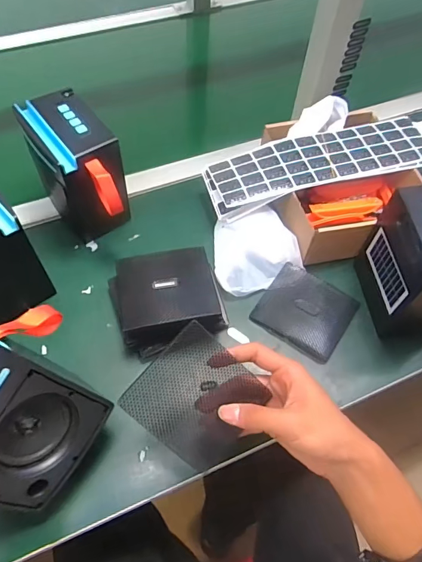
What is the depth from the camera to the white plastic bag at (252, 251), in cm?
53.1
